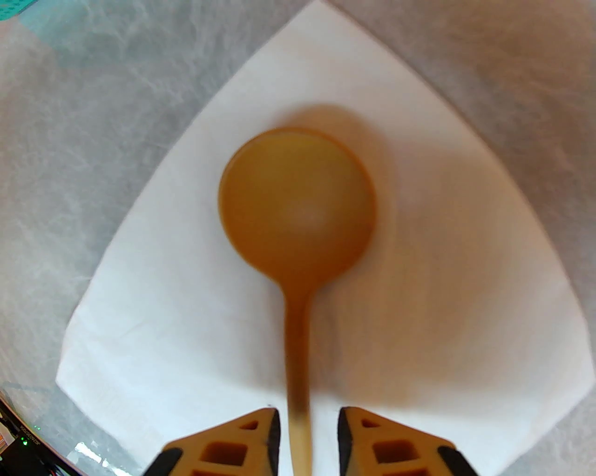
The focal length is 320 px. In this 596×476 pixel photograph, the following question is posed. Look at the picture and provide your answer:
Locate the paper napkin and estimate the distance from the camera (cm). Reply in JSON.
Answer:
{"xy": [164, 302], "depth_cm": 10.4}

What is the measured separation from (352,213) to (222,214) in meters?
0.034

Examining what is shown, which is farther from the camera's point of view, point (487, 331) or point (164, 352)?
point (164, 352)

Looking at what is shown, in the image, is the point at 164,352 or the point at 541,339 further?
the point at 164,352

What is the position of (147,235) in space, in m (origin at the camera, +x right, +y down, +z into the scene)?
(-0.054, -0.007, 0.100)

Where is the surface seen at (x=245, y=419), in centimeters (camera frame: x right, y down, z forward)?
(-1.6, 4.6, 7.8)

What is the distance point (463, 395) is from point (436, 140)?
0.089m

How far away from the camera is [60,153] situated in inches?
3.95

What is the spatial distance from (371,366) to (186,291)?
0.067 m

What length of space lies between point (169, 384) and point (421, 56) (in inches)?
5.93

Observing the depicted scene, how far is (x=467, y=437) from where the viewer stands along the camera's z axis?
100mm

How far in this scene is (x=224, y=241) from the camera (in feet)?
0.312

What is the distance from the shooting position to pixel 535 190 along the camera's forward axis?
76 millimetres

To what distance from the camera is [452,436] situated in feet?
0.329

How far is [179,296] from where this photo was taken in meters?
0.102

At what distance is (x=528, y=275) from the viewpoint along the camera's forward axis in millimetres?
83

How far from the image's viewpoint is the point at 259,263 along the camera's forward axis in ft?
0.278

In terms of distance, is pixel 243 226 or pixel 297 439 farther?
pixel 297 439
